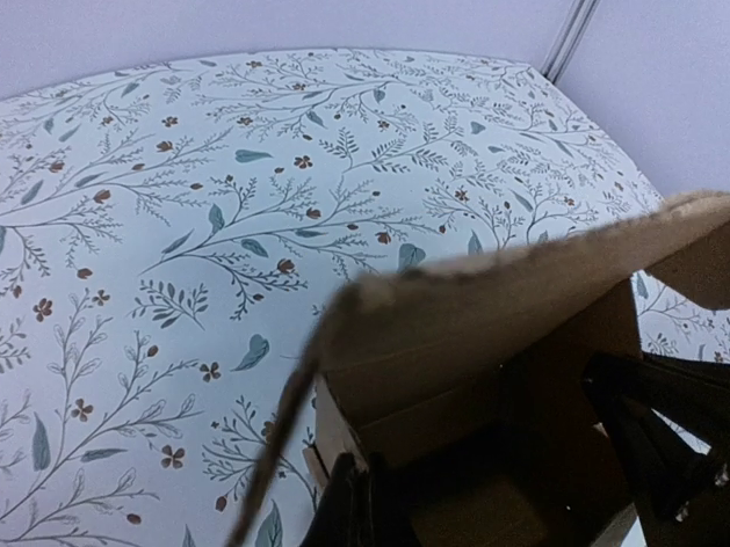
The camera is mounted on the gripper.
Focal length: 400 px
Question: Give me the depth of the point at <288, 460>. Report lengths in metres. Digits only.
Answer: 0.19

Question: What depth would a depth sensor at the camera report for the point at <250, 405>? Report lengths in metres. Digits only.
Answer: 0.21

Question: Tell me the distance from the viewpoint to the point at <624, 15>. Report lengths in metres. Digits only.
Answer: 0.47

Question: How far does the point at <367, 198> lie from the point of view of this shot? Report lengths in metres. Digits only.
Answer: 0.32

